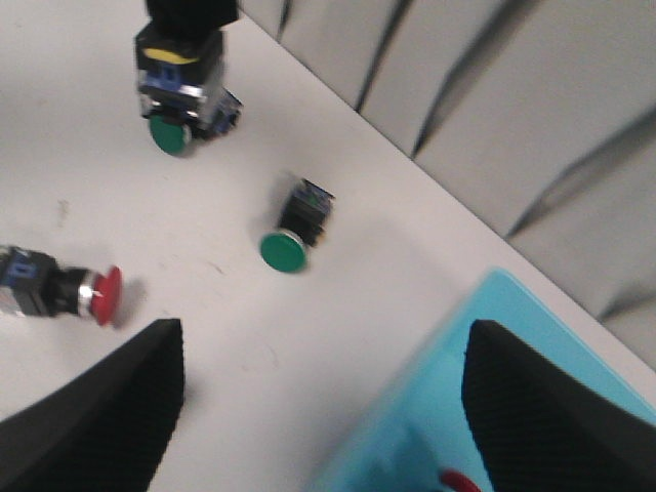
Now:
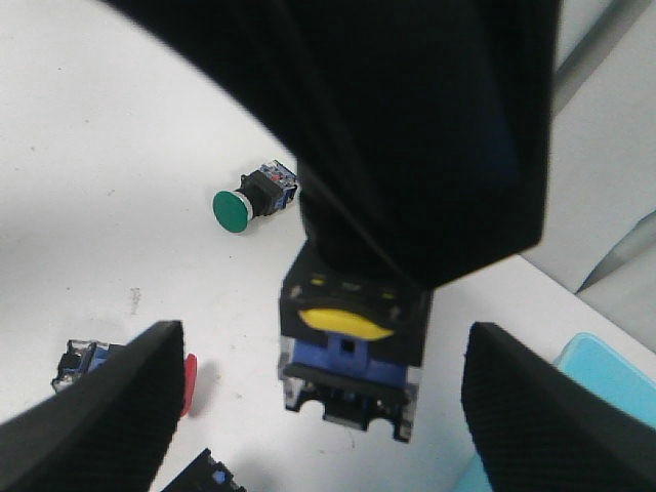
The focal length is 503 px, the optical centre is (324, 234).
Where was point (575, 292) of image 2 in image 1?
[504, 236]
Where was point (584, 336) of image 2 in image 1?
[495, 269]
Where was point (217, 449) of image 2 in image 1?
hidden
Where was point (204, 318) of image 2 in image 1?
[135, 236]
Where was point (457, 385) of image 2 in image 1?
[382, 315]
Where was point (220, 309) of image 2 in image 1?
[152, 228]
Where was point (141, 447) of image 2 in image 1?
on the gripper
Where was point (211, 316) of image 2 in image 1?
[142, 234]
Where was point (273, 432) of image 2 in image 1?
[196, 346]
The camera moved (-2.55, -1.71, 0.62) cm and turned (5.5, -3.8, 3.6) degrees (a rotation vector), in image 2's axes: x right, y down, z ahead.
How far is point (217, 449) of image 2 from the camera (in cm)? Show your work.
Match in image 1: hidden, so can't triangulate
Depth by eye ≈ 33.5 cm
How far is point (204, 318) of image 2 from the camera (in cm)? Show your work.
Match in image 1: (135, 236)
Lens distortion: small
Without the rotation = (135, 236) rotated by (-5.5, 3.8, -3.6) degrees = (173, 295)
Disparity in x = 173 - 204 = -31 px
Pixels from centre = 173 - 324 = -151 px
Depth = (focal length · move right - pixels from centre · move ahead) / disparity = (503 · (-2.55) - (-151) · 0.62) / (-31) = (-1282.65 - (-93.62)) / (-31) = -1189.03 / (-31) = 38.4 cm
